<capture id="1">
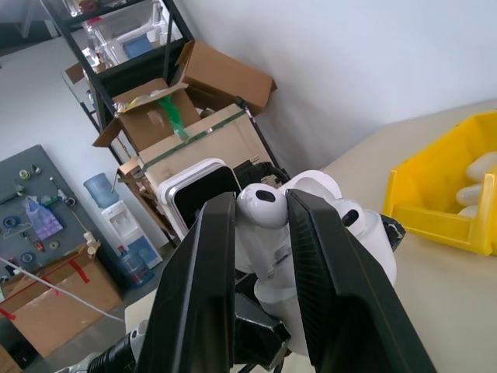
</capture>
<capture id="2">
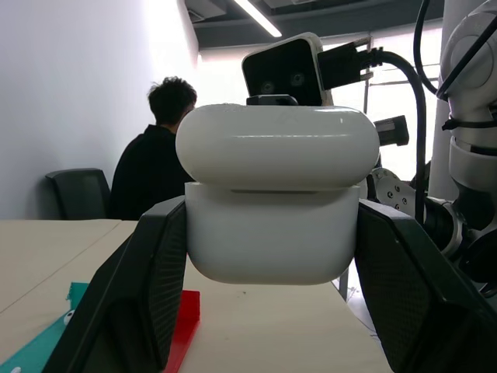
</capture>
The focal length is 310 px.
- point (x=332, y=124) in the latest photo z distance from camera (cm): 7.6
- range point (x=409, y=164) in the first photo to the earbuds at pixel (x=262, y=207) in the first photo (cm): 33.0
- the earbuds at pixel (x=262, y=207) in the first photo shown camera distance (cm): 9.9
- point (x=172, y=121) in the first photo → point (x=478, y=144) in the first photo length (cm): 82.5
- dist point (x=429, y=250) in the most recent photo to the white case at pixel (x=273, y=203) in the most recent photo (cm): 3.9
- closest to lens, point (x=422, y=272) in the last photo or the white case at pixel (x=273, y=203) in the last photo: point (x=422, y=272) in the last photo
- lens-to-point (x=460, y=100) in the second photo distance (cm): 26.9
